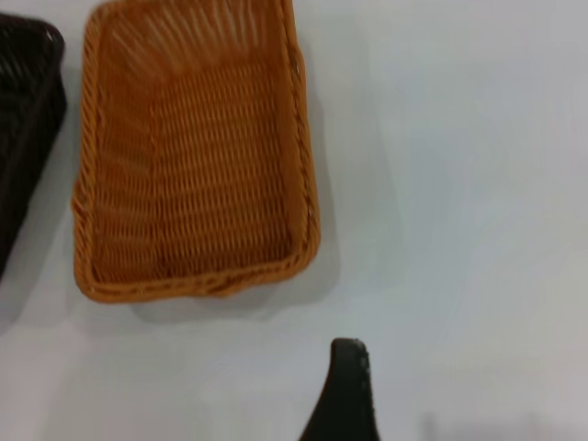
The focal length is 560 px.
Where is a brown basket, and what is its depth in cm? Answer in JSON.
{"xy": [195, 201], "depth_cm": 54.7}
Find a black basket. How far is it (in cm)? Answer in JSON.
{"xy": [31, 45], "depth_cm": 59.0}
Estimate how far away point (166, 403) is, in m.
0.48
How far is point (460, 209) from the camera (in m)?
0.50
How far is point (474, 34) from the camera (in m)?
0.56
